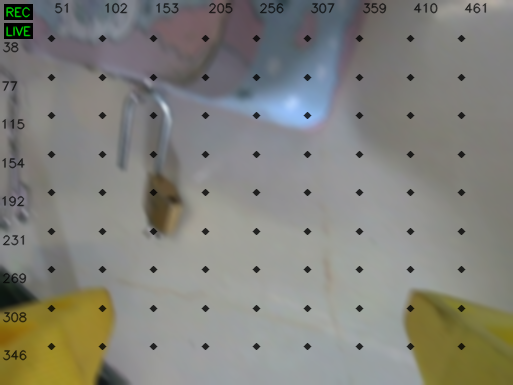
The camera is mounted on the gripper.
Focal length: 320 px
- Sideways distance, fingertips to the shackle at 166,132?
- 0.055 m left
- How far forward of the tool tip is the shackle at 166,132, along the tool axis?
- 0.113 m
